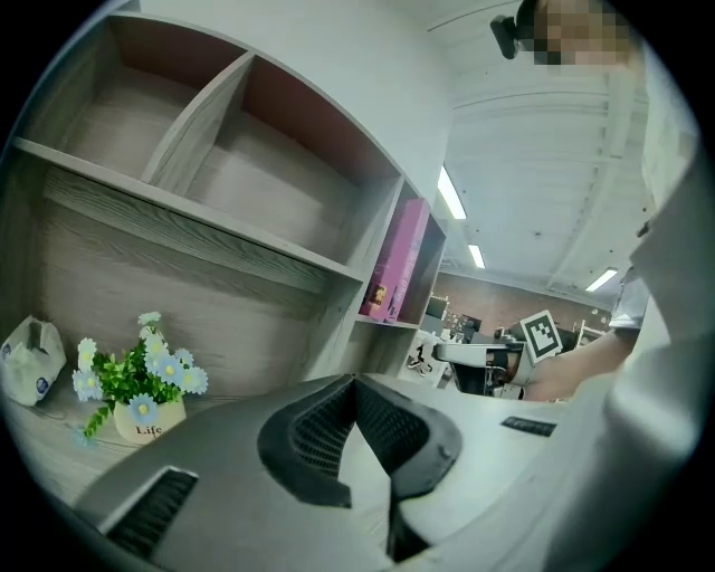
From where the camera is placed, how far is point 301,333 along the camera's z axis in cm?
36.9

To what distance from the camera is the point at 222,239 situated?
222 millimetres

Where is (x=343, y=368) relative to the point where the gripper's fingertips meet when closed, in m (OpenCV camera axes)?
(-0.055, 0.204, 0.375)

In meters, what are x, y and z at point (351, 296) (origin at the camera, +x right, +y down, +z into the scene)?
(-0.013, 0.021, 0.289)

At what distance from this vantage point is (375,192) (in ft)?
1.056

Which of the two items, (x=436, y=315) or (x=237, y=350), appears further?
(x=436, y=315)

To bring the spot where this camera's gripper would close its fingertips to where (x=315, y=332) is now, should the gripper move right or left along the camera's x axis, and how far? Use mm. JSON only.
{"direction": "left", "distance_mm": 99}

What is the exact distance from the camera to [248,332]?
0.948ft

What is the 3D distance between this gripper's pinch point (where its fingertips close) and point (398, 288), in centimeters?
19.3

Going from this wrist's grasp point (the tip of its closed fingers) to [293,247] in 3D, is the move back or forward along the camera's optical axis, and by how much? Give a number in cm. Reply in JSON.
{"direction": "forward", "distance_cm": 8.3}

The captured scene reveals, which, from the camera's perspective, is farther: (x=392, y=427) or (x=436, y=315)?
(x=436, y=315)

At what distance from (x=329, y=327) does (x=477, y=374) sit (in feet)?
0.896

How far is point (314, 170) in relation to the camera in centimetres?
30.4

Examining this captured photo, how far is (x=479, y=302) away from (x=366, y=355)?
4.756 meters

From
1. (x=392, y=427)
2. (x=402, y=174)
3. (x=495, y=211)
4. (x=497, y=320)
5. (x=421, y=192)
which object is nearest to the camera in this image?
(x=392, y=427)

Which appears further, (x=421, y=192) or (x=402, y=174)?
(x=421, y=192)

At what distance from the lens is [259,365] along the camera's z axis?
1.032 ft

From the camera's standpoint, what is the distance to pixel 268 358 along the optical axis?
32.6 centimetres

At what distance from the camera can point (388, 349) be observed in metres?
0.500

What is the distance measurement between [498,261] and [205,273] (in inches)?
189.22

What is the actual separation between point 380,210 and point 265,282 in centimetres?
25.3

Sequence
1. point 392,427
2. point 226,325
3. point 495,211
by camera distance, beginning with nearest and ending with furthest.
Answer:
point 392,427 < point 226,325 < point 495,211

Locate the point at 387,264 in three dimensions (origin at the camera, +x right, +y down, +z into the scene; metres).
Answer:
(0.053, -0.038, 0.315)

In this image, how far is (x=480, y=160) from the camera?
137.3 cm

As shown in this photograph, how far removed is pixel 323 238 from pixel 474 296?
5.028 metres

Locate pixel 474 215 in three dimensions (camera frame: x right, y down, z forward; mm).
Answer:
(1901, -1146, 2355)

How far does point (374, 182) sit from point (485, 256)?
169.91 inches
